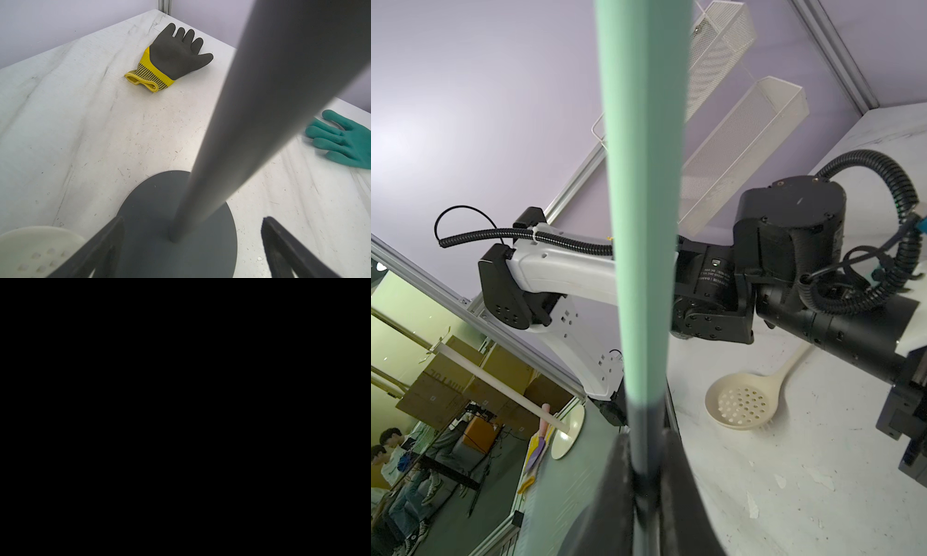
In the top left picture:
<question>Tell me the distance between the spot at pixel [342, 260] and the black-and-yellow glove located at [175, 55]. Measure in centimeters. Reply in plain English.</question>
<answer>39.7 centimeters</answer>
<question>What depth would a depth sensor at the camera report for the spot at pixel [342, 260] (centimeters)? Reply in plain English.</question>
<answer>Depth: 18.6 centimeters.</answer>
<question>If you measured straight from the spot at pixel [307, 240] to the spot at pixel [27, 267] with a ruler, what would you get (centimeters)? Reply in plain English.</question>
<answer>They're about 28.9 centimeters apart.</answer>
